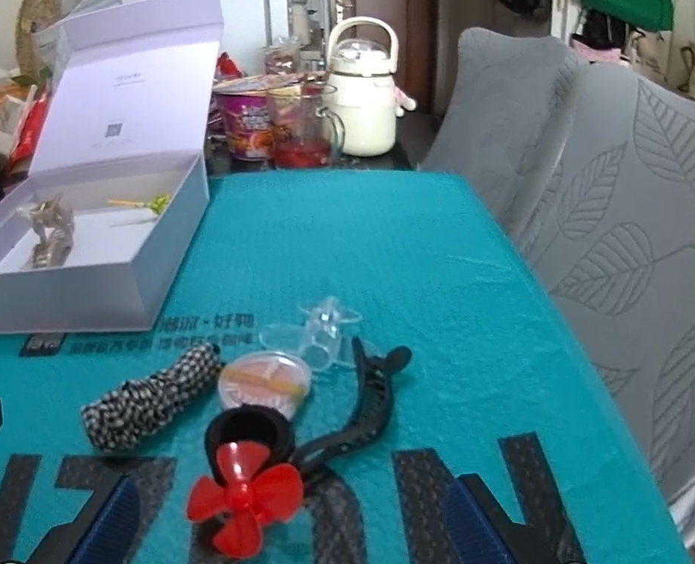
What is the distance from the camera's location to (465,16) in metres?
2.94

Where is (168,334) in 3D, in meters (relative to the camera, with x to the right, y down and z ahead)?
(-0.124, 0.035, 0.301)

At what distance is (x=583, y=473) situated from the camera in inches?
8.24

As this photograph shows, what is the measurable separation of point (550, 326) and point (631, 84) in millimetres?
332

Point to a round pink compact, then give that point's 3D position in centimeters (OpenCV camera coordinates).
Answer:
(264, 382), at (-4.7, 5.6, 25.1)

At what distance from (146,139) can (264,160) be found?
19.2cm

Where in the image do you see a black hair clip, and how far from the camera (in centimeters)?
(363, 410), 23.4 centimeters

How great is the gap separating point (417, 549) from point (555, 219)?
428 mm

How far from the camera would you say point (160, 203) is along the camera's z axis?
0.43 m

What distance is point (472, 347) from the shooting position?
295 millimetres

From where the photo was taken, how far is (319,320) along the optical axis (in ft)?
0.94

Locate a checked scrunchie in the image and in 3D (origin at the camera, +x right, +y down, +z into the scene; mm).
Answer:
(146, 403), at (-104, 61, 217)

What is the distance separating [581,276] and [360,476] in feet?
1.16

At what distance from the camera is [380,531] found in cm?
19.0

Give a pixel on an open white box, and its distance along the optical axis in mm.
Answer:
(64, 297), 284 mm

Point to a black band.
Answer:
[214,442]

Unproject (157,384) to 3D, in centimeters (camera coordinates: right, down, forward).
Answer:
(-10.1, 5.3, 22.6)

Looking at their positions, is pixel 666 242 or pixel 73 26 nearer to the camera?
pixel 666 242

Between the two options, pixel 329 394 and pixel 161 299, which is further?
pixel 161 299

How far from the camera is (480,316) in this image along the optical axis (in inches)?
12.63

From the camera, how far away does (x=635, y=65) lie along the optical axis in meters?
1.51

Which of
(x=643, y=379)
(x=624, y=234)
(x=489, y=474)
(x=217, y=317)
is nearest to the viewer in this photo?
(x=489, y=474)
